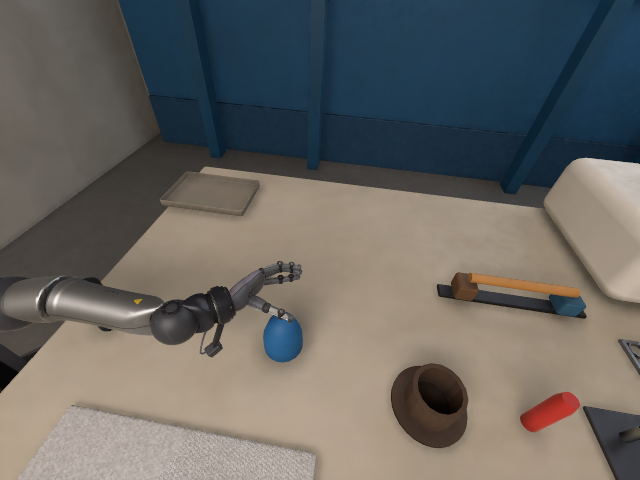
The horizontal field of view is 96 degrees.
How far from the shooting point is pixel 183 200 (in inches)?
41.28

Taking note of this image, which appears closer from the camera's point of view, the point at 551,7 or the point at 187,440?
the point at 187,440

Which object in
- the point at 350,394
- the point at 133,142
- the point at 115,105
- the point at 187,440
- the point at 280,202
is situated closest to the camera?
the point at 187,440

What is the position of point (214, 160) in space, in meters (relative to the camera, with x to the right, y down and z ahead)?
(-1.012, -0.763, 2.782)

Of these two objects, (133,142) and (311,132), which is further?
(133,142)

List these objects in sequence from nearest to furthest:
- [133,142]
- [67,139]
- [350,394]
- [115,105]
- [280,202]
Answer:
[350,394], [280,202], [67,139], [115,105], [133,142]

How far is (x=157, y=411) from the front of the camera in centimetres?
56.2

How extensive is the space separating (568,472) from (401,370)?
321 mm

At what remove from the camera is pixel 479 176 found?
2740mm

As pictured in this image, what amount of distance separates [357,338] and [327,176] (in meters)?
2.14

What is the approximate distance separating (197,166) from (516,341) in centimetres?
271.8

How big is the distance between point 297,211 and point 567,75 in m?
2.27

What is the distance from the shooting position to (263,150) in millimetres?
2903

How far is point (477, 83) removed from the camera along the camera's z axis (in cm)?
225.5

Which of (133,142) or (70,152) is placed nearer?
(70,152)

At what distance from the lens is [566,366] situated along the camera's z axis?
66.7 centimetres

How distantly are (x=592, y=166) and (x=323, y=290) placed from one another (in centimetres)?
95.4

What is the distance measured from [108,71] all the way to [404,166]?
269.9 cm

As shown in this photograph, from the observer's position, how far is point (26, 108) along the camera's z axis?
6.132 feet

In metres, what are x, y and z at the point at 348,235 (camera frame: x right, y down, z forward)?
(0.094, -0.015, 0.958)

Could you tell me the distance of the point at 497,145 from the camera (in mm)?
2525

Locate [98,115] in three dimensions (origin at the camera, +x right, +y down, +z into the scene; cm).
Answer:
(-182.5, -102.6, 238.9)

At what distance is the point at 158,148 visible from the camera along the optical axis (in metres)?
2.90
